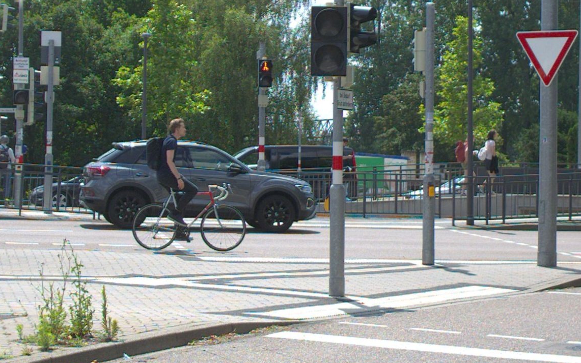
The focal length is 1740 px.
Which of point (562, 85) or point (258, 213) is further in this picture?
point (258, 213)

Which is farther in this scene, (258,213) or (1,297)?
(258,213)

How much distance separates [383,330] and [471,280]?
6.20 meters

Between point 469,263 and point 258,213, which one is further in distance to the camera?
point 258,213

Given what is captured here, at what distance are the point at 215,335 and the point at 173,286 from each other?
18.4 feet

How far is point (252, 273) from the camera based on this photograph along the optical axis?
22000mm

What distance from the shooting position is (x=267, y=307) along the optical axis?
1775 cm

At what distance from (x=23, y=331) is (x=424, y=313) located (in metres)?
5.33

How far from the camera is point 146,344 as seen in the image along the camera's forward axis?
13.3 metres

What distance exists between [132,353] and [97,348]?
27cm

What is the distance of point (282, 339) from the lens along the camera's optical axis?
572 inches

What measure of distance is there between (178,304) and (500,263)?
26.5 feet

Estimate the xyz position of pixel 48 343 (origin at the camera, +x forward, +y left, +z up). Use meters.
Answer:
(12.82, 1.79, -1.19)

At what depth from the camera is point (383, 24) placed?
1885 cm

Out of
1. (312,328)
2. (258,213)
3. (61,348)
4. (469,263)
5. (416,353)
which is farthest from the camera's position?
(258,213)

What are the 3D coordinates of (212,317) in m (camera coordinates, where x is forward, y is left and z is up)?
(16.02, 0.72, -1.25)

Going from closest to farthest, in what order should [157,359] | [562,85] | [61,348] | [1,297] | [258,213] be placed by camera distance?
[61,348] → [157,359] → [1,297] → [562,85] → [258,213]

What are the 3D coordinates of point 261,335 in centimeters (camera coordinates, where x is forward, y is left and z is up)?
(1481, 25, -130)

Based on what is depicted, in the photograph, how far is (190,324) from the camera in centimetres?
1466

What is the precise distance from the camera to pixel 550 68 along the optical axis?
23327 millimetres

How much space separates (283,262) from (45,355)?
1176 centimetres

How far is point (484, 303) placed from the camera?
62.5 feet

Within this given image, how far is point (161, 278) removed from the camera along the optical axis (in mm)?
20889
